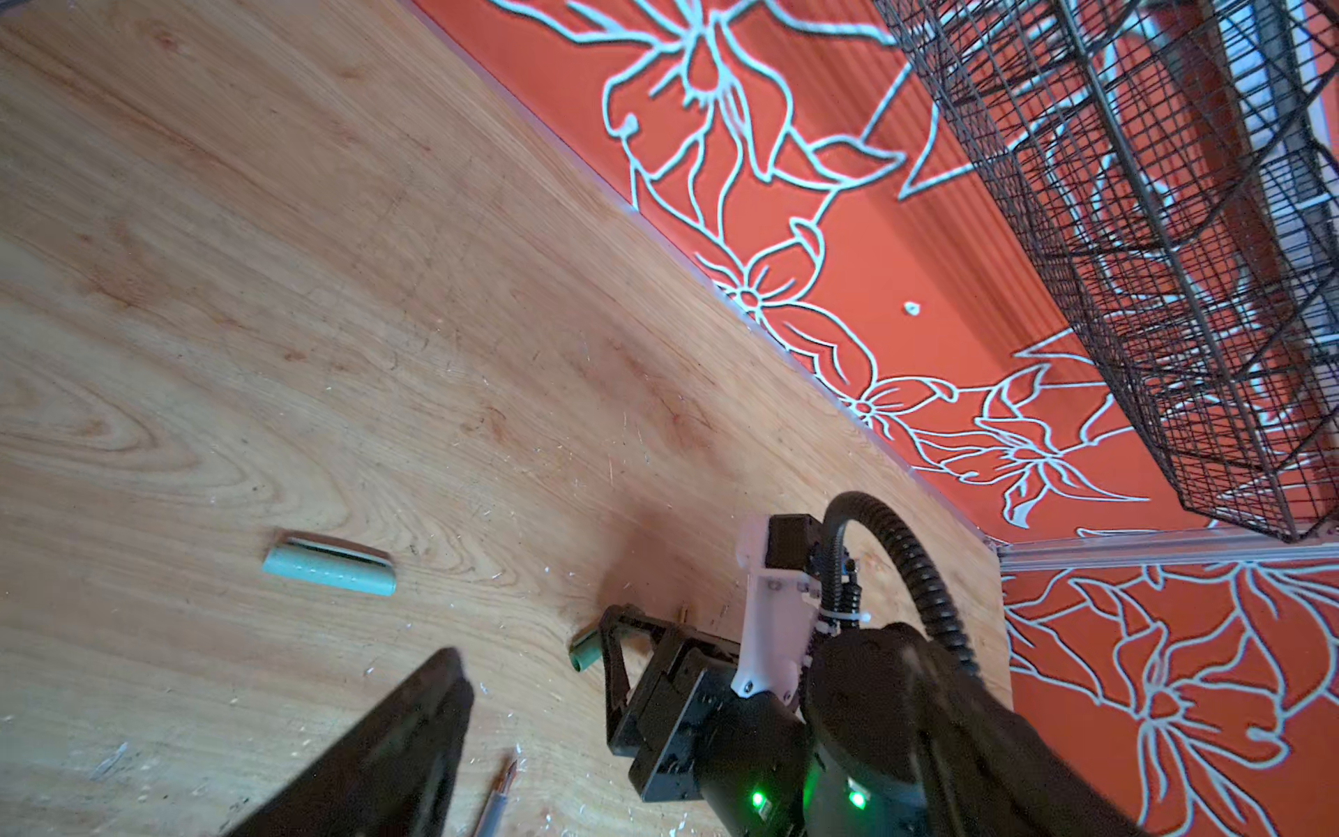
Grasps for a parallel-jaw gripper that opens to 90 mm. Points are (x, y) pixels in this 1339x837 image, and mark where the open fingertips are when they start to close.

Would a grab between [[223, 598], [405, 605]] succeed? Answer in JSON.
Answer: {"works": false, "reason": "slips"}

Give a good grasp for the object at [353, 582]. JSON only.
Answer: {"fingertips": [[245, 551], [414, 578]]}

